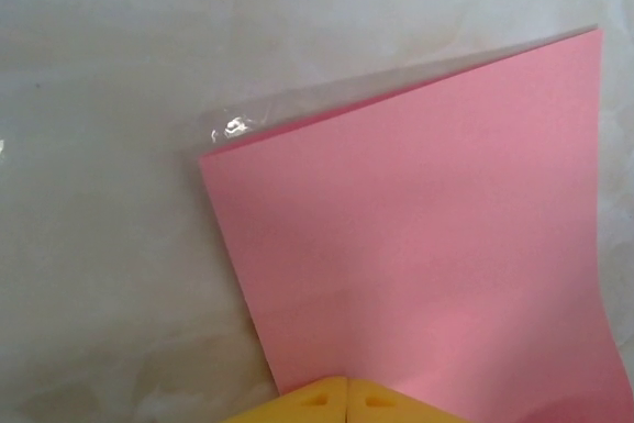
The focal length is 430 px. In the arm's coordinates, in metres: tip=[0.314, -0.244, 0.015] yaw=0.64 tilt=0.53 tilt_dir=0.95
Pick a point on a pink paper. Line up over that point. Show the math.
Pink paper: pixel (409, 232)
Spot straight below the gripper: (345, 396)
Error right in the image ≈ 0.014 m
Error up in the image ≈ 0.036 m
Image right, in the arm's axes = (cos(yaw), sin(yaw)) = (cos(0.64), sin(0.64)) = (0.802, 0.597)
Image up, in the arm's axes = (-sin(yaw), cos(yaw)) = (-0.597, 0.802)
Move = error right × image right + error up × image up = 0.014 × (0.802, 0.597) + 0.036 × (-0.597, 0.802) = (-0.010, 0.037) m
Goal = tip + move = (0.314, -0.244) + (-0.010, 0.037) = (0.304, -0.207) m
Distance to move = √((-0.010)² + 0.037²) = 0.038 m
Lined up to begin with (within 0.02 m)? 0.038 ≥ 0.02, so no
